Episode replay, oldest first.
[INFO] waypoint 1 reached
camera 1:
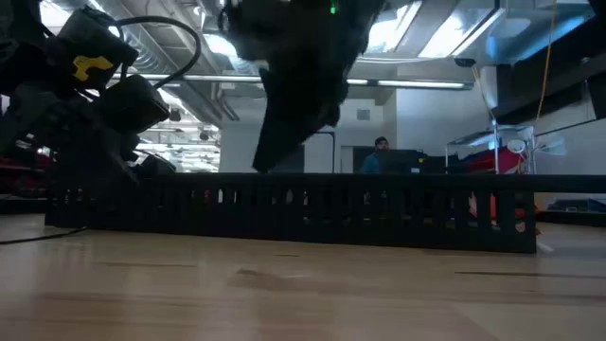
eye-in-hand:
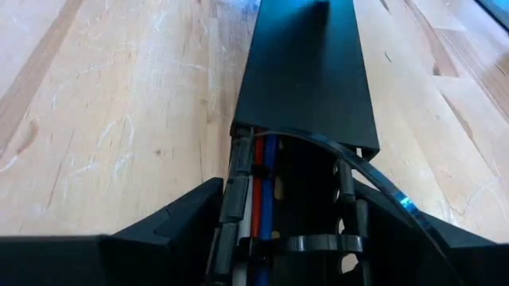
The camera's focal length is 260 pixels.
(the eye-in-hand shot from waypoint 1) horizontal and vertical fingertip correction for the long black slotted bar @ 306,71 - Right: 16 mm; up: 46 mm
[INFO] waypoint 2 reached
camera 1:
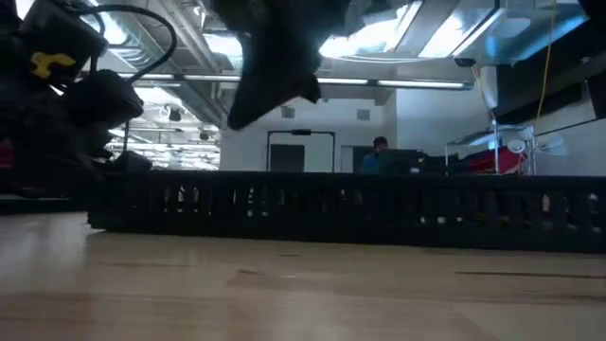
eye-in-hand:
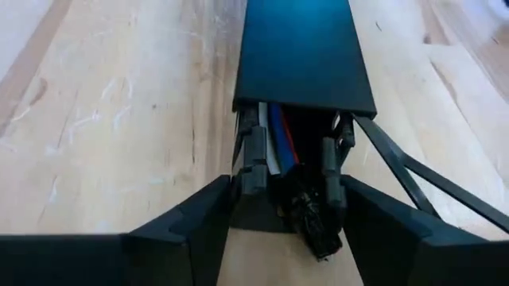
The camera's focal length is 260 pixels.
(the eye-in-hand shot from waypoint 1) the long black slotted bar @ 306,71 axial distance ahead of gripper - 44 mm
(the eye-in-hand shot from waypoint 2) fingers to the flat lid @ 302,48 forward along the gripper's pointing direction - 25 mm
